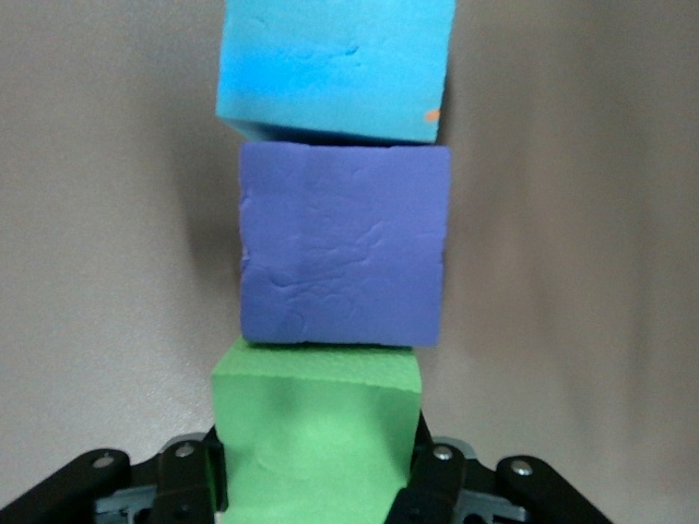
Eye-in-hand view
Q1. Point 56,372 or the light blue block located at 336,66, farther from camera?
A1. point 56,372

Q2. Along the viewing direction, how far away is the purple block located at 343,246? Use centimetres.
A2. about 12.2 cm

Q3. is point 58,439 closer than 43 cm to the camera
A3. yep

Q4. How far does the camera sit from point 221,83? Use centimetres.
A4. about 11.3 cm

